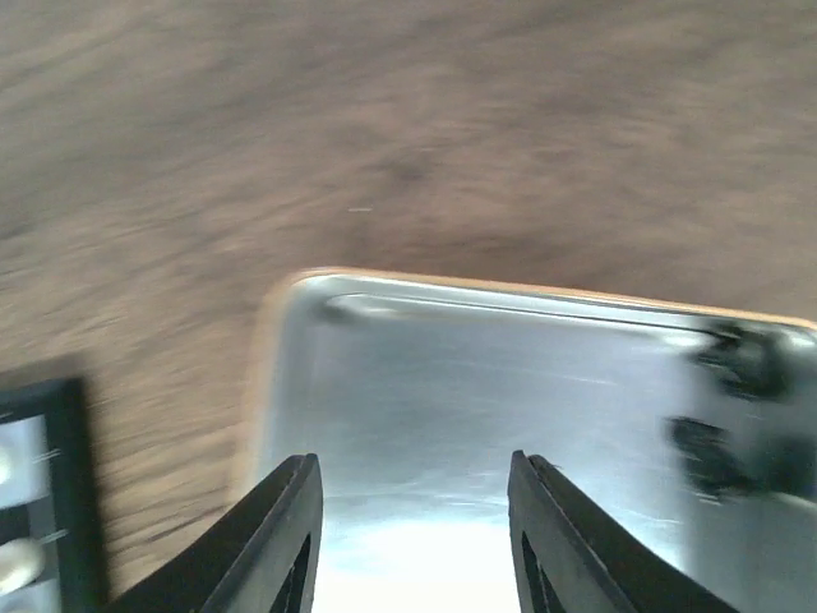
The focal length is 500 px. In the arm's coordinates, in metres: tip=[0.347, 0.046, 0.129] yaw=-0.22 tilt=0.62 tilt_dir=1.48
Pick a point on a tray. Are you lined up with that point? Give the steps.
Tray: pixel (410, 379)
Spot straight below the gripper: (437, 437)
Error right in the image ≈ -0.012 m
Error up in the image ≈ 0.024 m
Image right, in the arm's axes = (cos(yaw), sin(yaw)) = (cos(-0.22), sin(-0.22)) = (0.976, -0.218)
Image up, in the arm's axes = (-sin(yaw), cos(yaw)) = (0.218, 0.976)
Move = error right × image right + error up × image up = -0.012 × (0.976, -0.218) + 0.024 × (0.218, 0.976) = (-0.006, 0.026) m
New position = tip + move = (0.347, 0.046) + (-0.006, 0.026) = (0.341, 0.072) m
Length of the move = √((-0.006)² + 0.026²) = 0.027 m
Lined up (within 0.02 m)? 0.027 ≥ 0.02, so no
